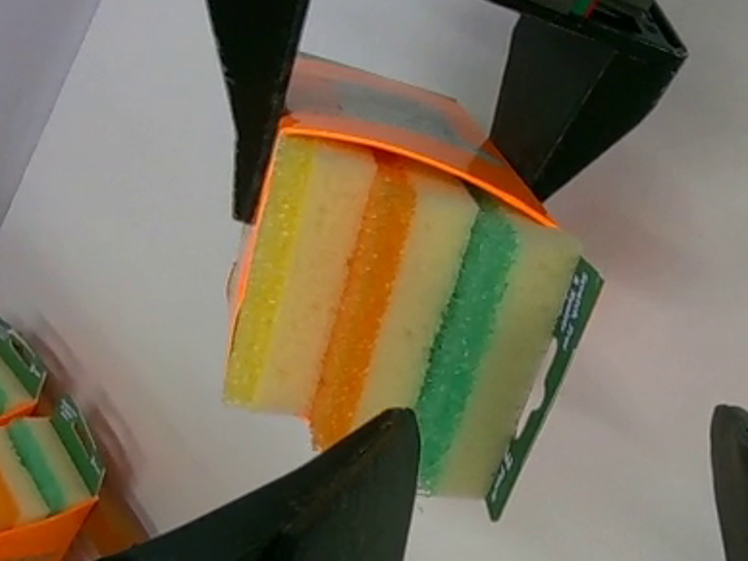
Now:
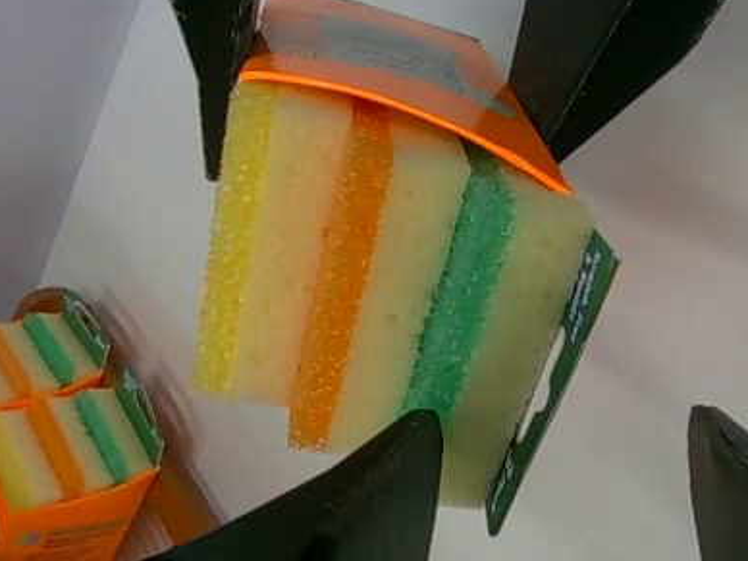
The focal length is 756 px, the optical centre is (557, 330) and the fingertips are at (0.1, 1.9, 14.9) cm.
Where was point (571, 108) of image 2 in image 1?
[551, 159]
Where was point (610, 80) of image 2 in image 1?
[583, 135]
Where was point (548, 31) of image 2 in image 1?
[528, 95]
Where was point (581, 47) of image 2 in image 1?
[559, 109]
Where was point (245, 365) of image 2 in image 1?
[273, 379]
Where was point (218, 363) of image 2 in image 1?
[250, 377]
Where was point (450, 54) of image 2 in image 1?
[440, 113]
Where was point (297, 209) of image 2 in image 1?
[327, 241]
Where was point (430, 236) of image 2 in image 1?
[443, 263]
